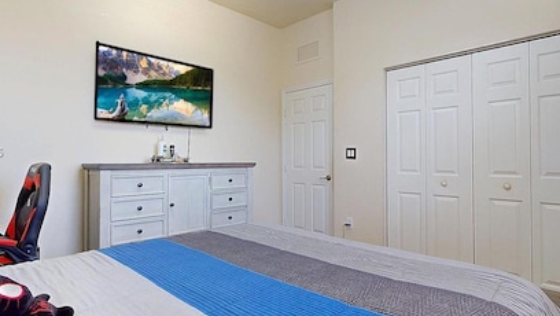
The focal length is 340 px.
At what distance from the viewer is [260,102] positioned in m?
4.37

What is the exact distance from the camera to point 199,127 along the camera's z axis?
3.70 metres

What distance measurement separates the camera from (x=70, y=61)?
9.18 feet

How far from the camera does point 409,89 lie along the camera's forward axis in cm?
326

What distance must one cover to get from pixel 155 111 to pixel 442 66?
8.98 ft

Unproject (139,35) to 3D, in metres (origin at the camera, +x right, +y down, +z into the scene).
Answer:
(-1.38, -1.20, 3.22)

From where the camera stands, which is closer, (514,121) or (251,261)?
(251,261)

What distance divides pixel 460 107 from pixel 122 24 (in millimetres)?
3147

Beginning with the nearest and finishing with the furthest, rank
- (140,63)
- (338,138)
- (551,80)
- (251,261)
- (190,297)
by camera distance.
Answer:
(190,297)
(251,261)
(551,80)
(140,63)
(338,138)

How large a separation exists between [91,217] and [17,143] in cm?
80

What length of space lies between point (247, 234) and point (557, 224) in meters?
2.28

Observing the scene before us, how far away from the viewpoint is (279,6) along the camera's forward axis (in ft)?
13.0

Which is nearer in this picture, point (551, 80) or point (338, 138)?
point (551, 80)

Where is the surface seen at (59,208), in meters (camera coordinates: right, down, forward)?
(-1.85, 0.42, 2.75)

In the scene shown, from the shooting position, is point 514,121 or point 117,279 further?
point 514,121

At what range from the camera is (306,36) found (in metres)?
4.30

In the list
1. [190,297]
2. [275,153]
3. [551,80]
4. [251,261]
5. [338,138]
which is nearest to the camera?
[190,297]

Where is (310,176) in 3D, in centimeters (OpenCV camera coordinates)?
(37, 23, 423)

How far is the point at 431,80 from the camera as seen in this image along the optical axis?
10.3 ft

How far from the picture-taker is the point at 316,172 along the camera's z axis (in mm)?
4174

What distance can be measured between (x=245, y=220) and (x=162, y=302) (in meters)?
2.63

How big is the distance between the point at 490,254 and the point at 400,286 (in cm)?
215

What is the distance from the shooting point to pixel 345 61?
3744 millimetres
